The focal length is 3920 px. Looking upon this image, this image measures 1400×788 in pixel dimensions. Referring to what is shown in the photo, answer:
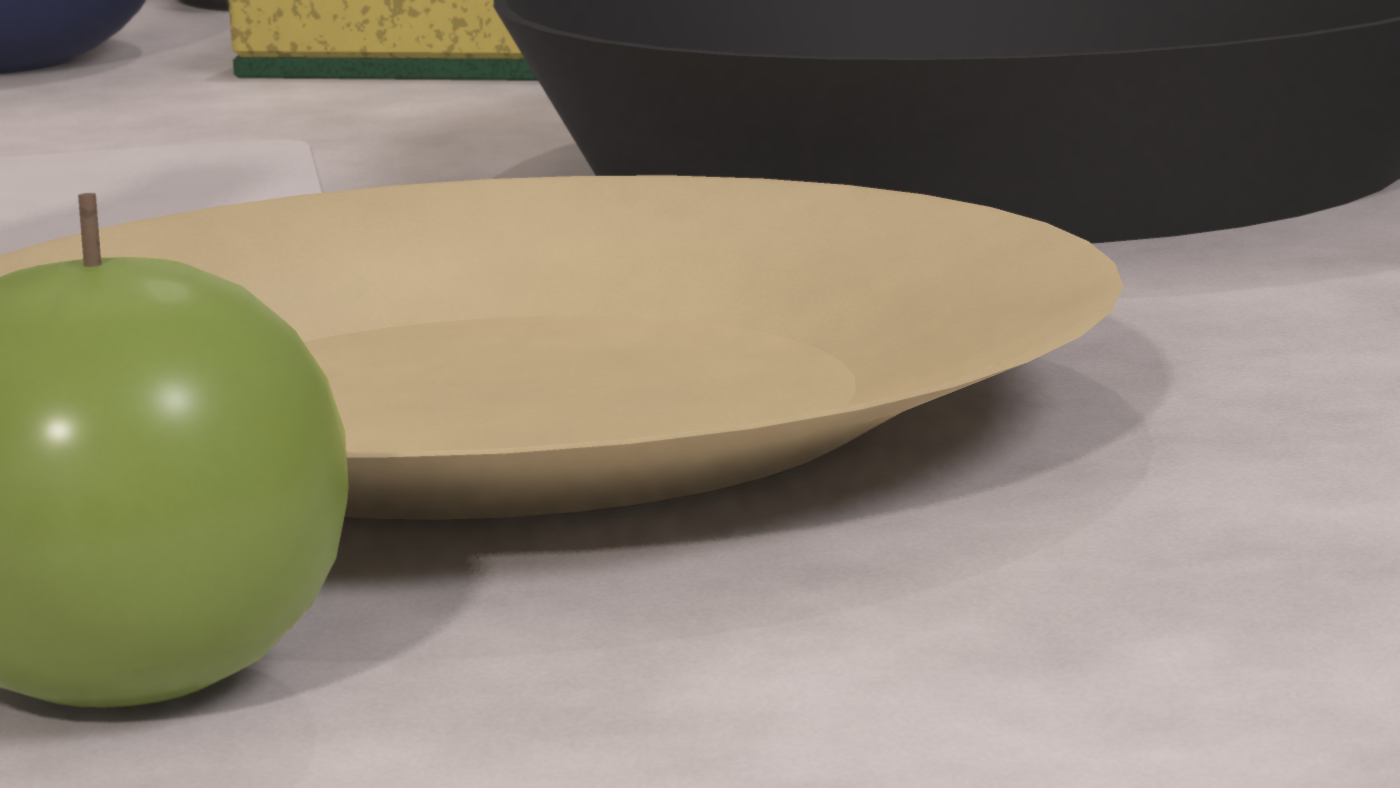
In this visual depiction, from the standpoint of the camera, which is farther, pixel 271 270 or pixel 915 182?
pixel 915 182

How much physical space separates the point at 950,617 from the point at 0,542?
145 mm

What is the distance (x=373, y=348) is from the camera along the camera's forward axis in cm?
75.1

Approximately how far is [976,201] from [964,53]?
0.198 metres

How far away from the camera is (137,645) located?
53.8 cm

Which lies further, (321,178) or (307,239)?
(321,178)

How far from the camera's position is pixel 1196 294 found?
79.2 cm

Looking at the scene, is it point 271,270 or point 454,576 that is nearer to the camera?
point 454,576

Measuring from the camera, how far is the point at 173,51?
1162 mm

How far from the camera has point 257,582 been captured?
0.542 metres

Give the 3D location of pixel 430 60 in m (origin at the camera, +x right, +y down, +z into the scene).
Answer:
(-0.075, -0.093, 1.090)

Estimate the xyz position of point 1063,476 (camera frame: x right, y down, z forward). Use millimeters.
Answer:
(61, 14, 662)

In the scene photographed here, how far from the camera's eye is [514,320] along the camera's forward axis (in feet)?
2.526

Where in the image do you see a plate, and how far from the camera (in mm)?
(626, 324), 763 mm

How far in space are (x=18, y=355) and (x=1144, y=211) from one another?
1.185 feet

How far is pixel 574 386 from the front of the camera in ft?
2.347

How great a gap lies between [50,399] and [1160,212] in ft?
1.201

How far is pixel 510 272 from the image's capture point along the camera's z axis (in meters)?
0.787
